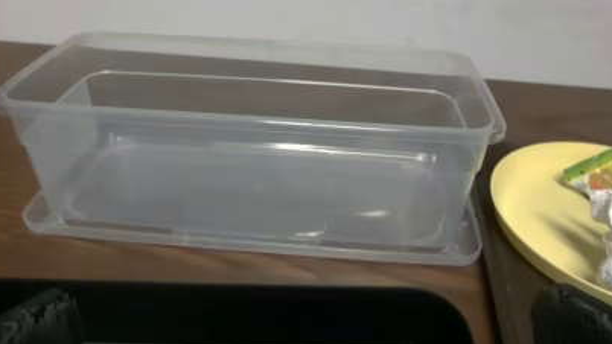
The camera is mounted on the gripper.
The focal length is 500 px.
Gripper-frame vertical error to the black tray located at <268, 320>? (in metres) The up/down offset of the black tray located at <268, 320> from the tool axis, in the gripper's own frame, is 0.133 m down.
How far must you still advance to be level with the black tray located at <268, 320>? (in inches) About 4.9 in, forward only.
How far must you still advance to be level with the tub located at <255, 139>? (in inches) About 8.2 in, forward only.
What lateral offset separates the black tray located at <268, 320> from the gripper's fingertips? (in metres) Looks like 0.019 m left.
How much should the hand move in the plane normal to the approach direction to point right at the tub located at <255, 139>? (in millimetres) Aligning the claw with the tub located at <255, 139> in the gripper's own frame takes 30 mm left and 65 mm down.
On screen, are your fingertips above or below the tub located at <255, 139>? In the camera image, the fingertips are below the tub located at <255, 139>.
